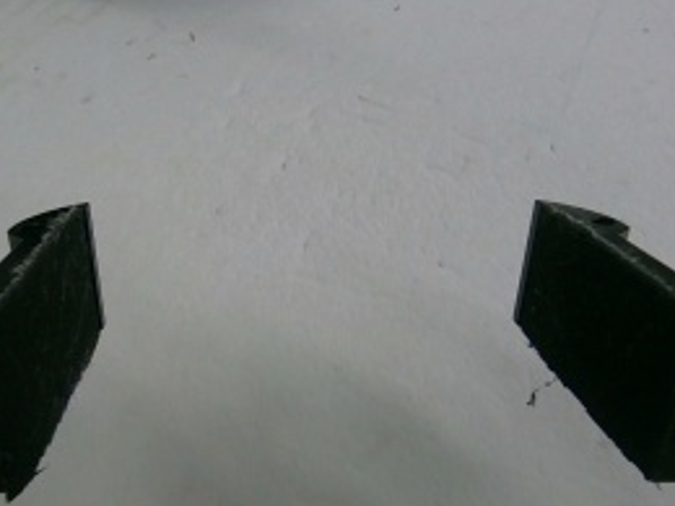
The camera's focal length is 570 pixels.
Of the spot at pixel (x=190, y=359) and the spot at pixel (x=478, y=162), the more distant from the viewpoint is the spot at pixel (x=478, y=162).
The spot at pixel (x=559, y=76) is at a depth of 0.218 metres.
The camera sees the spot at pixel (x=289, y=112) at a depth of 0.196 metres.
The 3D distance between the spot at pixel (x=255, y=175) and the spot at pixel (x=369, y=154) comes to 0.038 metres.
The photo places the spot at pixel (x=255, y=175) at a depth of 0.176 metres.
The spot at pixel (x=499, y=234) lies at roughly 0.168 metres from the camera.
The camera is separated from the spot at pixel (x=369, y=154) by 0.185 metres.
